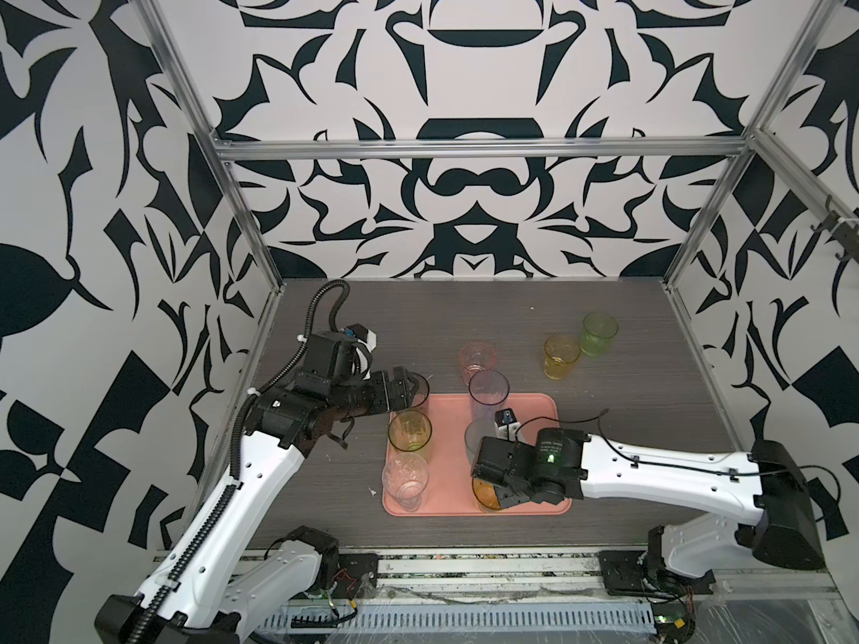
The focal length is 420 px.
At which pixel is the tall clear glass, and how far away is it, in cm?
(406, 481), 84.8 cm
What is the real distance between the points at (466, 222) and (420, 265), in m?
0.198
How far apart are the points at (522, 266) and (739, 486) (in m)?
0.903
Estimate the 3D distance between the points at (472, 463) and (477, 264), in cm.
77.2
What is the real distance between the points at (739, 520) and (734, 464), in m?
0.058
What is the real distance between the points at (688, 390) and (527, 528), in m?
0.527
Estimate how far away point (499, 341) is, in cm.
110.2
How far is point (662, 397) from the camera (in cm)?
102.6
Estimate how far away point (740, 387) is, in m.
0.990
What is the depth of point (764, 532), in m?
0.411
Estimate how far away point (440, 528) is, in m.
0.816
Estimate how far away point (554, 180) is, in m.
1.046
